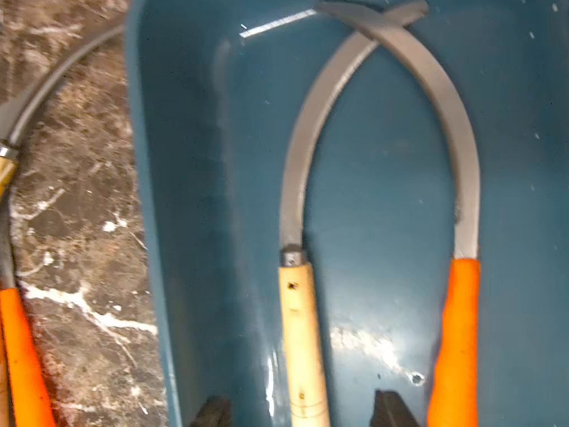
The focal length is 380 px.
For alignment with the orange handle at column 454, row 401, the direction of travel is right.
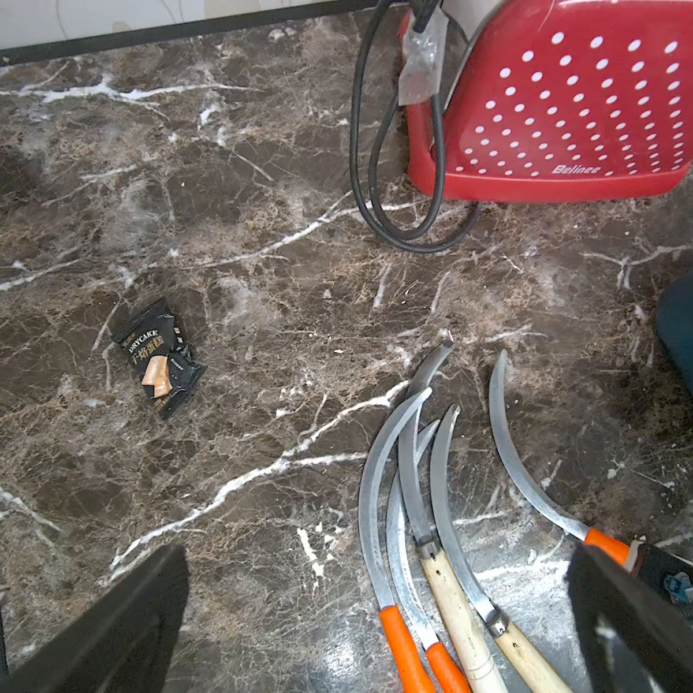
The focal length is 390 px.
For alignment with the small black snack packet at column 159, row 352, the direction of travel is left.
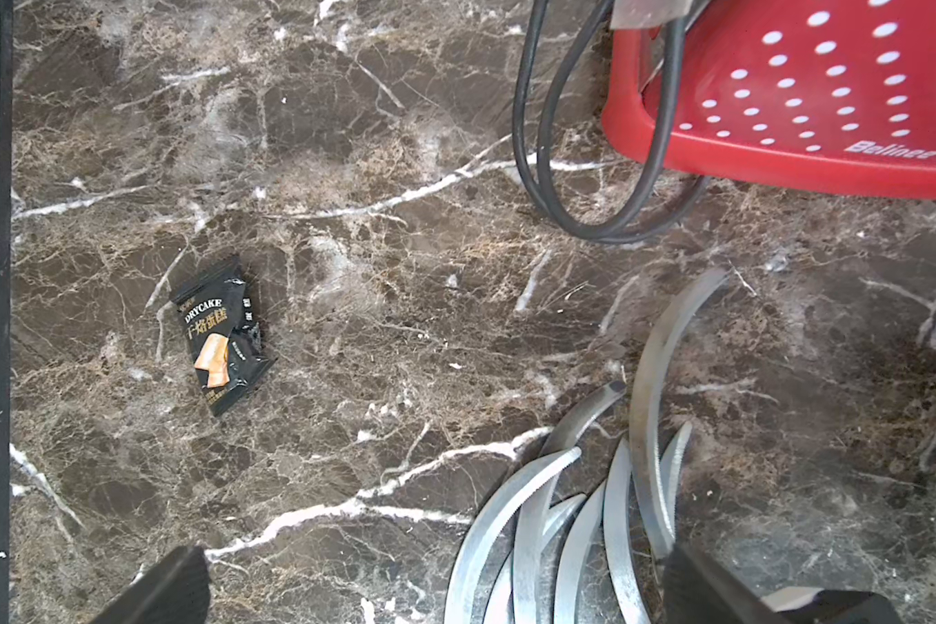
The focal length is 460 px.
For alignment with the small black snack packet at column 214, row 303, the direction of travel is left.
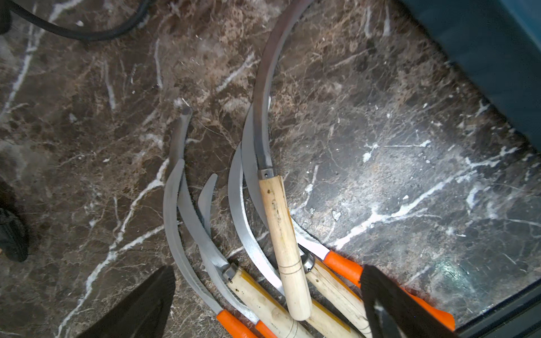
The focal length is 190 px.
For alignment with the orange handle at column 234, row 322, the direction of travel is left.
